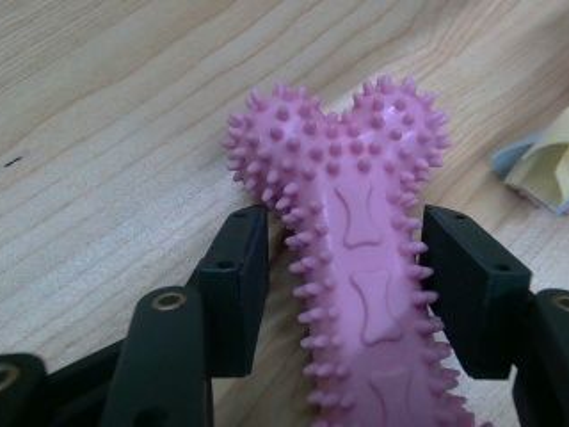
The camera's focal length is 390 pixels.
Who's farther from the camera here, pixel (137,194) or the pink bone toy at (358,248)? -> pixel (137,194)
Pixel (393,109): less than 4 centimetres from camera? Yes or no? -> no
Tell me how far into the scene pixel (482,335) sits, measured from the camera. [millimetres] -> approximately 67 millimetres
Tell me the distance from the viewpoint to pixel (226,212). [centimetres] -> approximately 11.6 centimetres
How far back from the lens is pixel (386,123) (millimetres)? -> approximately 82 millimetres
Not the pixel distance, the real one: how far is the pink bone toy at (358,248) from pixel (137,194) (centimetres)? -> approximately 7.4 centimetres
